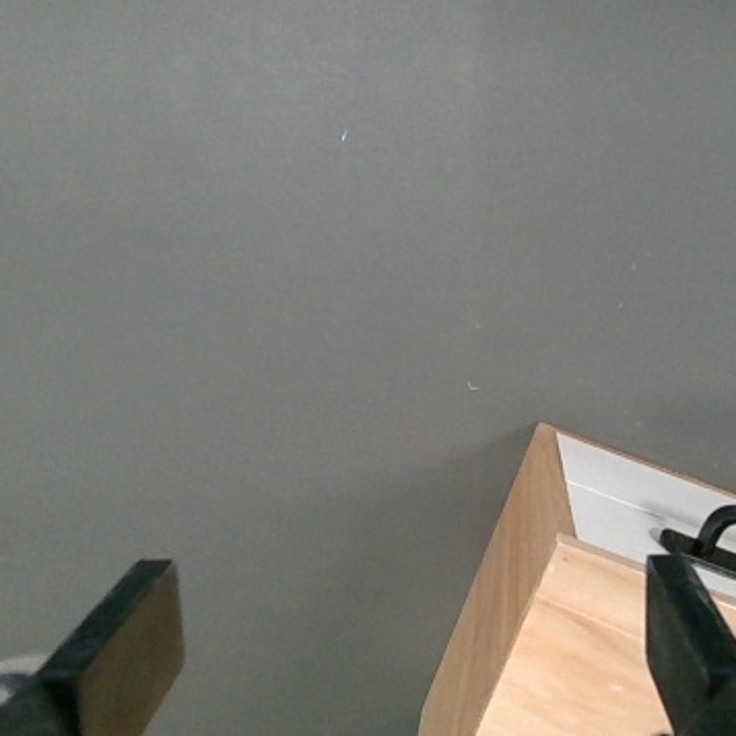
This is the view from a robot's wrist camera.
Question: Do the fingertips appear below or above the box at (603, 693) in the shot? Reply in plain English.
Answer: The fingertips appear above the box at (603, 693) in the shot.

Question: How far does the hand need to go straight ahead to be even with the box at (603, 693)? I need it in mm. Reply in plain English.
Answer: To be level with the box at (603, 693), the gripper must still advance 223 mm.

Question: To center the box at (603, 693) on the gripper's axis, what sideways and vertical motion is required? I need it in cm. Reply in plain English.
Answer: In the end effector's frame, pointing the fingers straight at the box at (603, 693) calls for a shift of 8 cm to the right and 15 cm down.

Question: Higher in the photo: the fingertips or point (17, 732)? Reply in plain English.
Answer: The fingertips are higher in the photo.

